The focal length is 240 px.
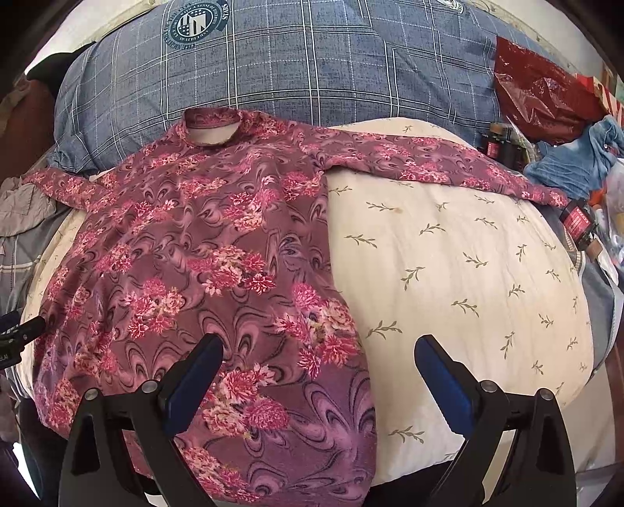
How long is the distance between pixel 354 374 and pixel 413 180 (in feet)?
0.737

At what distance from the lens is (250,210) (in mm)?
223

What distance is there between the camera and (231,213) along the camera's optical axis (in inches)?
8.64

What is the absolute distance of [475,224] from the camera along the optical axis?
203 mm

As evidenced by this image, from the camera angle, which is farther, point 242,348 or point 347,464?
point 242,348

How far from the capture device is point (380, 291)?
17.0 centimetres

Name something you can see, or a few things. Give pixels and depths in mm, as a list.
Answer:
- cream pillow (460, 273): 173 mm

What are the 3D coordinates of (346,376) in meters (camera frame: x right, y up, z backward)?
(0.016, -0.061, -0.119)

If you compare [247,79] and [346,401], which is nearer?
[346,401]

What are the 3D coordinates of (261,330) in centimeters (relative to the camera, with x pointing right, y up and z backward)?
(-3.6, -4.4, -15.1)

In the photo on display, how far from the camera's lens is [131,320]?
0.501 ft

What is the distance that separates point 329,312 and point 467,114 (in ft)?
1.808

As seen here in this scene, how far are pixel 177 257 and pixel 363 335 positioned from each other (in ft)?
0.543

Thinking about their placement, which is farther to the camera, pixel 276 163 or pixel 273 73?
pixel 273 73

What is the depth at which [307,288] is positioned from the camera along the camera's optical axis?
143 millimetres

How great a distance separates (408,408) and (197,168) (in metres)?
0.369

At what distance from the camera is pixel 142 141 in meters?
0.385

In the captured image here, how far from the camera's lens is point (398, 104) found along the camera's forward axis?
373 mm
